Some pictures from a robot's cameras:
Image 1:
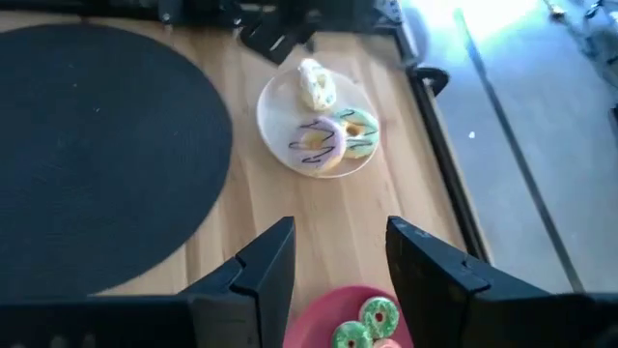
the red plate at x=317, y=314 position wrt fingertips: 0.2 inches to the left, 9.7 inches down, 8.3 inches forward
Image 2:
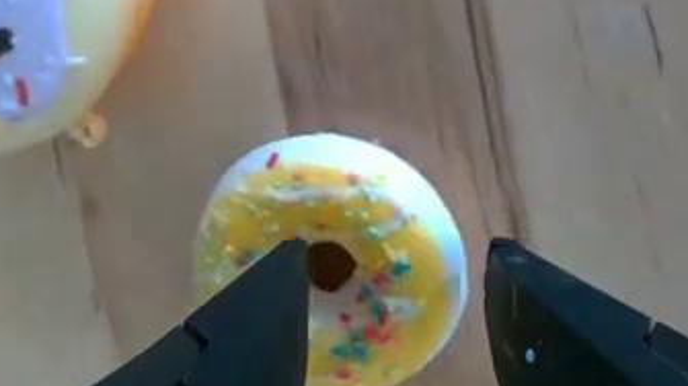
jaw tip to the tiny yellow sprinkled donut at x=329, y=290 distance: 0.6 inches
